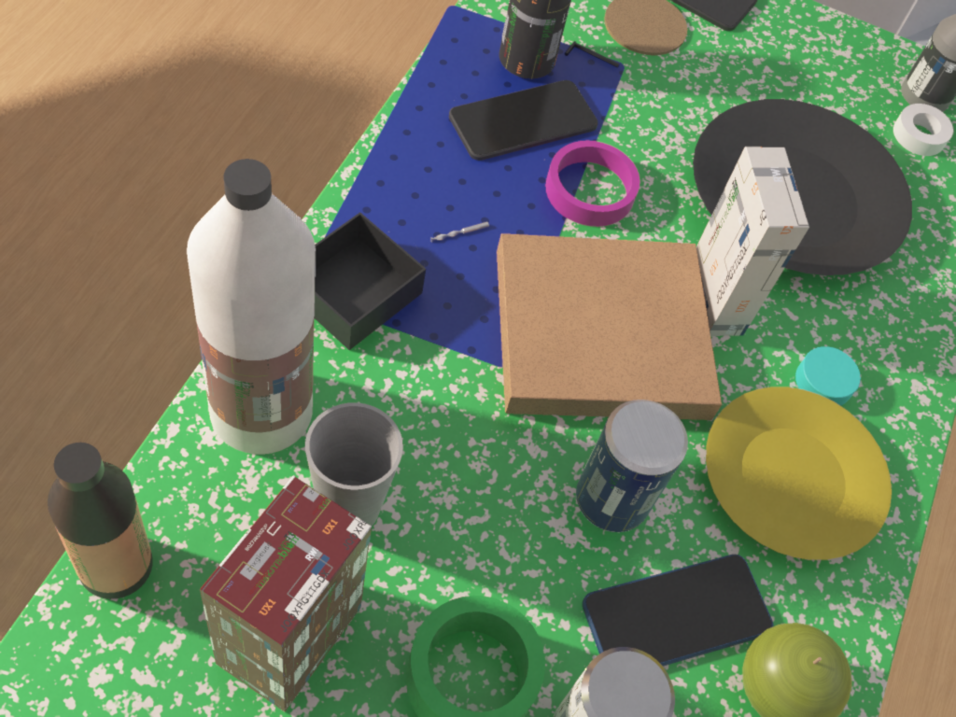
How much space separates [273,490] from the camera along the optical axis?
96.9cm

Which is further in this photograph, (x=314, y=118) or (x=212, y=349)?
(x=314, y=118)

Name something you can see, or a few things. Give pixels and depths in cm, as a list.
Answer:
- box (750, 239): 100.1 cm
- phone (522, 119): 120.9 cm

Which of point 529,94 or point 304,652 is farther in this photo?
point 529,94

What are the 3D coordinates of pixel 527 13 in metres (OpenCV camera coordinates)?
(0.050, -0.349, 1.173)

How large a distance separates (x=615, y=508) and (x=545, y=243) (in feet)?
0.93

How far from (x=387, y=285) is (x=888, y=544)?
0.51 meters

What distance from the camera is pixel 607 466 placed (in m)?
0.91

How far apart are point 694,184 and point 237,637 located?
68.2 centimetres

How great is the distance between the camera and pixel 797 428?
3.484ft

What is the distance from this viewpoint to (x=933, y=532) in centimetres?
193.5

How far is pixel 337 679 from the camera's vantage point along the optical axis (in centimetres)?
89.5

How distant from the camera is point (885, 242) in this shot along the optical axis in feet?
3.85

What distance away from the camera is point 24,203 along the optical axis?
2039 millimetres

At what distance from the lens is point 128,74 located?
222.4 centimetres

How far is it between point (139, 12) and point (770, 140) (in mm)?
1524

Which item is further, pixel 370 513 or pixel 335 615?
pixel 370 513

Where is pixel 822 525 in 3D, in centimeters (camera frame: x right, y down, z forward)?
(30.1, 14.6, 101.3)
